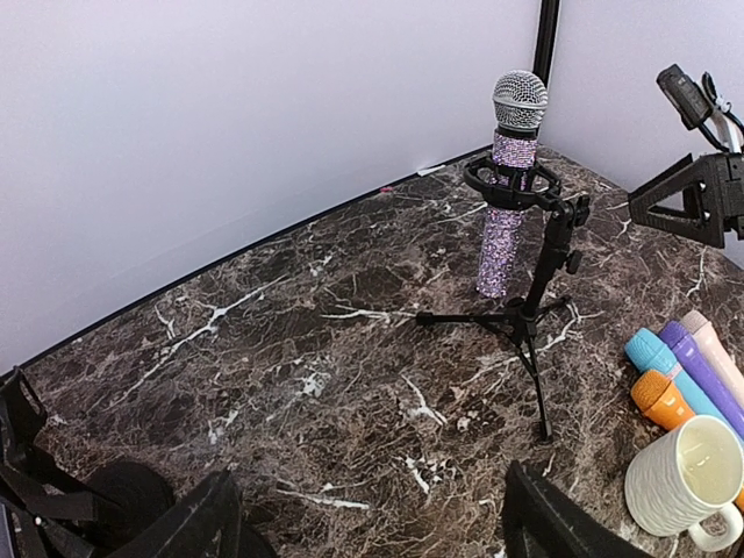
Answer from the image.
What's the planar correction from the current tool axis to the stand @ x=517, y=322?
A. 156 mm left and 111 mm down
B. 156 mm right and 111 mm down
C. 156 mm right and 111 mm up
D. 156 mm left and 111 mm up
B. 156 mm right and 111 mm down
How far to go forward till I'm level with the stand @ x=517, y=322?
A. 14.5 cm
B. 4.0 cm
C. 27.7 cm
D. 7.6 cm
C. 27.7 cm
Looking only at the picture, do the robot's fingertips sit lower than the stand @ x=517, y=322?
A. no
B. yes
B. yes
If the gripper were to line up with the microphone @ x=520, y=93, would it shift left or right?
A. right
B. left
A. right
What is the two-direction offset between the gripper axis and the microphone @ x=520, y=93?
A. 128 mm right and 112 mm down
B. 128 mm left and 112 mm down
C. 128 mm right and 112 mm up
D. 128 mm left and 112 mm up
C. 128 mm right and 112 mm up
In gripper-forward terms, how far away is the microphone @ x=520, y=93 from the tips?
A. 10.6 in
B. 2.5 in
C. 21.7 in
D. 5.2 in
A. 10.6 in
